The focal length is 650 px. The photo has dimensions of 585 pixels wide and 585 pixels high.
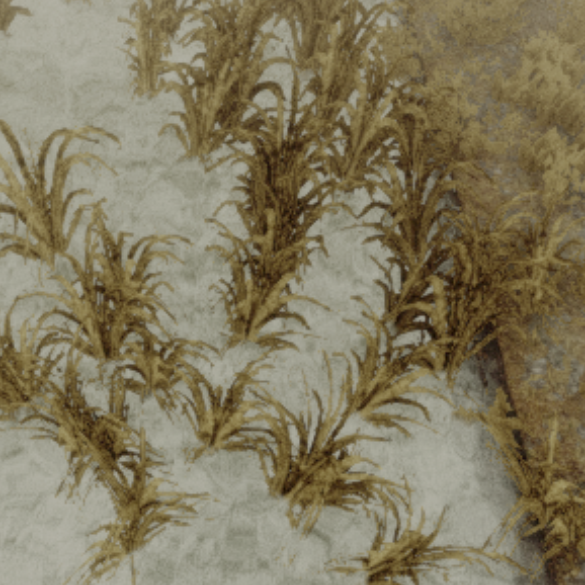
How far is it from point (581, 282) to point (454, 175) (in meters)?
1.65

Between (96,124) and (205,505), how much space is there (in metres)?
3.85

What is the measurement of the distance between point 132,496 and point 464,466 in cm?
256

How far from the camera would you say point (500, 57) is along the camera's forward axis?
7.21 meters

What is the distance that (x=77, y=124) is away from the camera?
248 inches

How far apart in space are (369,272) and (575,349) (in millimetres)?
1727

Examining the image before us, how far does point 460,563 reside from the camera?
4.94 meters

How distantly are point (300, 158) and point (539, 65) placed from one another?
3120 millimetres

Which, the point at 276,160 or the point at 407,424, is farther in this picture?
the point at 407,424

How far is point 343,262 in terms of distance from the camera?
6.05 metres

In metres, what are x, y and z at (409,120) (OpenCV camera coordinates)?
(1.00, -1.53, 5.76)

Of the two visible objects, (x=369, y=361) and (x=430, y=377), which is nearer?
(x=369, y=361)

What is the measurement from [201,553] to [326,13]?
4.96m

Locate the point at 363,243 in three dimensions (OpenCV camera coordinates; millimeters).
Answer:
(582, -450, 5773)

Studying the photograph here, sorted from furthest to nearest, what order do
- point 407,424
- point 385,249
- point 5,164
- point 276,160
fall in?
point 385,249
point 407,424
point 276,160
point 5,164

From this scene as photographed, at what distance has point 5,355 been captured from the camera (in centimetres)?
387

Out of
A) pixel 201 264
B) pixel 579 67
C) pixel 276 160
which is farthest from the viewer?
pixel 579 67

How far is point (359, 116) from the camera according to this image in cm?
550

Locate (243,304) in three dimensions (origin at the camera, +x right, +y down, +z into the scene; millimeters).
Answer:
(-363, 68, 4533)

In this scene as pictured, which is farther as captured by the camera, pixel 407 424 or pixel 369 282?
pixel 369 282

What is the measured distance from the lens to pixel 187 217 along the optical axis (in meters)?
5.98

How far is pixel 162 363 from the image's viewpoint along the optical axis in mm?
4053

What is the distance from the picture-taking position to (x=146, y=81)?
6219 millimetres
